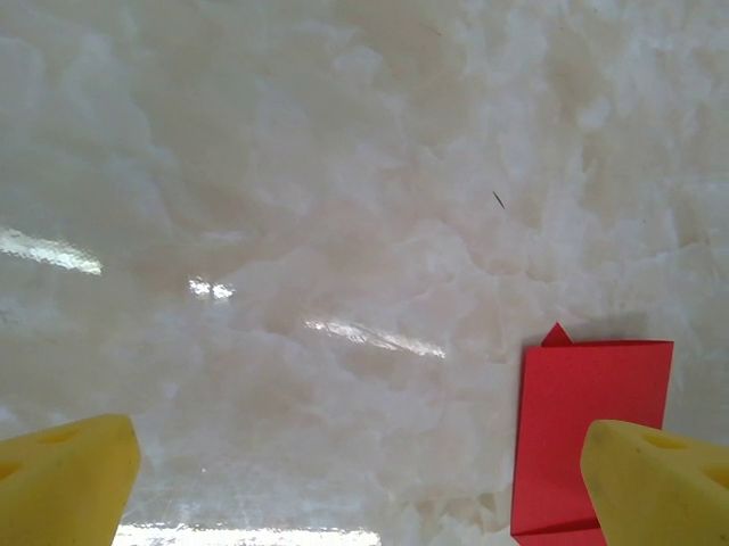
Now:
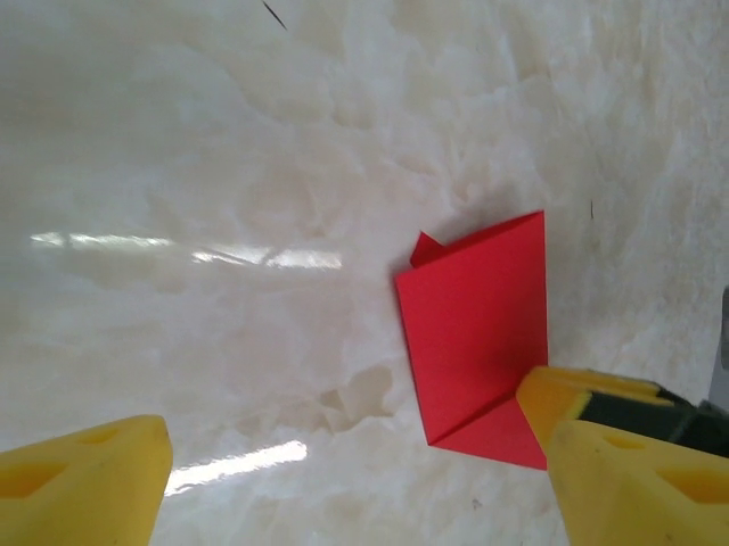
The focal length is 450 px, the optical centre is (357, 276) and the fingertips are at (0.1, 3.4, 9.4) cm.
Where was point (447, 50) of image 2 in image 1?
[619, 223]
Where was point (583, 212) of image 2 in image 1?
out of view
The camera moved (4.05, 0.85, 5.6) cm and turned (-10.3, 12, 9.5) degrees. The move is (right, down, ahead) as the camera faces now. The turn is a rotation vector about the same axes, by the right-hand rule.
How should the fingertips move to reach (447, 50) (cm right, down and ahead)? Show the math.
Same point in image 1: (619, 223)
Lens distortion: small
Without the rotation = (619, 223) rotated by (10.3, -12, -9.5) degrees = (496, 113)
Disparity in y = 113 − 50 = 63 px
Pixels from centre = 113 − 276 = -163 px
Depth = (focal length × move down − pixels from centre × move ahead) ÷ disparity = (450 × 0.85 − (-163) × 5.6) ÷ 63 = (382.5 − (-912.8)) ÷ 63 = 1295.3 ÷ 63 = 20.6 cm
Right of the camera ≈ 4.2 cm
Down from the camera ≈ -10.5 cm
Offset = (right, down, depth) − fingertips = (4.2, -10.5, 20.6) − (0.1, 3.4, 9.4) = (4.1, -13.9, 11.2) cm
Between the fingers? no
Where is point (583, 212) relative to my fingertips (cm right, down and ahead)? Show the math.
Same point in image 1: out of view, so can't triangulate
Estimated depth ≈ 29.9 cm
Right of the camera ≈ 15.2 cm
Down from the camera ≈ -4.4 cm
Offset = (right, down, depth) − fingertips = (15.2, -4.4, 29.9) − (0.1, 3.4, 9.4) = (15.1, -7.8, 20.5) cm
Between the fingers? no
